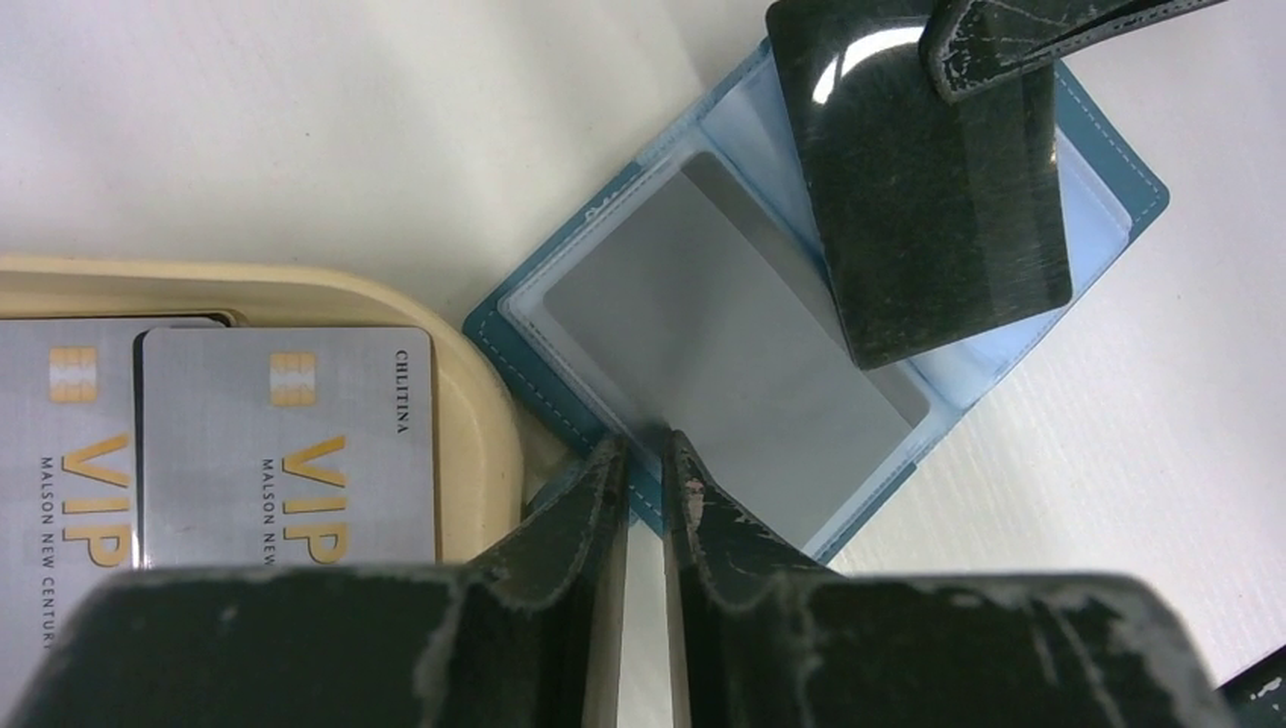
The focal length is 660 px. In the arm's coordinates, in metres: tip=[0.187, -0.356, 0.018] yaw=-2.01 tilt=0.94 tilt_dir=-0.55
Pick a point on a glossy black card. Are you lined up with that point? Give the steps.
Glossy black card: pixel (930, 173)
Going straight down, the gripper lands at: (641, 446)
Error right in the picture ≈ 0.057 m
Error up in the picture ≈ 0.058 m
Picture right, in the arm's axes = (cos(yaw), sin(yaw)) = (cos(-2.01), sin(-2.01)) = (-0.425, -0.905)
Picture up, in the arm's axes = (-sin(yaw), cos(yaw)) = (0.905, -0.425)
Move = error right × picture right + error up × picture up = 0.057 × (-0.425, -0.905) + 0.058 × (0.905, -0.425) = (0.028, -0.076) m
New position = tip + move = (0.187, -0.356) + (0.028, -0.076) = (0.215, -0.432) m
Distance to move = √(0.028² + (-0.076)²) = 0.081 m
Lined up (within 0.02 m)? 0.081 ≥ 0.02, so no
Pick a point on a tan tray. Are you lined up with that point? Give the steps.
Tan tray: pixel (64, 281)
Going straight down, the gripper lands at: (641, 446)
Error right in the picture ≈ -0.105 m
Error up in the picture ≈ 0.033 m
Picture right, in the arm's axes = (cos(yaw), sin(yaw)) = (cos(-2.01), sin(-2.01)) = (-0.425, -0.905)
Picture up, in the arm's axes = (-sin(yaw), cos(yaw)) = (0.905, -0.425)
Move = error right × picture right + error up × picture up = -0.105 × (-0.425, -0.905) + 0.033 × (0.905, -0.425) = (0.074, 0.081) m
New position = tip + move = (0.187, -0.356) + (0.074, 0.081) = (0.261, -0.275) m
Distance to move = √(0.074² + 0.081²) = 0.110 m
Lined up (within 0.02 m)? 0.110 ≥ 0.02, so no
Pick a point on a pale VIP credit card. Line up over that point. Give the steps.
Pale VIP credit card: pixel (287, 410)
Going straight down, the gripper lands at: (641, 446)
Error right in the picture ≈ -0.074 m
Error up in the picture ≈ 0.009 m
Picture right, in the arm's axes = (cos(yaw), sin(yaw)) = (cos(-2.01), sin(-2.01)) = (-0.425, -0.905)
Picture up, in the arm's axes = (-sin(yaw), cos(yaw)) = (0.905, -0.425)
Move = error right × picture right + error up × picture up = -0.074 × (-0.425, -0.905) + 0.009 × (0.905, -0.425) = (0.040, 0.063) m
New position = tip + move = (0.187, -0.356) + (0.040, 0.063) = (0.227, -0.293) m
Distance to move = √(0.040² + 0.063²) = 0.075 m
Lined up before the move (within 0.02 m)? 0.075 ≥ 0.02, so no
